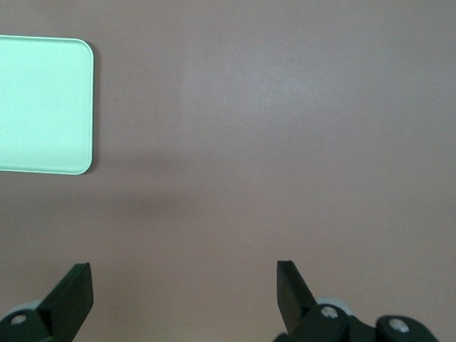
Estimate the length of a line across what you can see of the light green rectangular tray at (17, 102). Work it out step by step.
Actual span ~ 26.8 cm
Edges: (14, 171), (21, 36)
Span in the image = sqrt((21 - 14)**2 + (171 - 36)**2) = 135 px
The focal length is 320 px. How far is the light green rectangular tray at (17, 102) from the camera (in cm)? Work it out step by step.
Distance from the camera = focal length * actual span / span in the image = 320 * 26.8 / 135 = 63.5 cm
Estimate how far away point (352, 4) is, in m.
0.592
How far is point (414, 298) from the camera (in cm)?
65.2
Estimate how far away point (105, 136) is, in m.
0.629
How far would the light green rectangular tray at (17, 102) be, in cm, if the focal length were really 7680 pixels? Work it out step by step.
Distance from the camera = focal length * actual span / span in the image = 7680 * 26.8 / 135 = 1524.6 cm
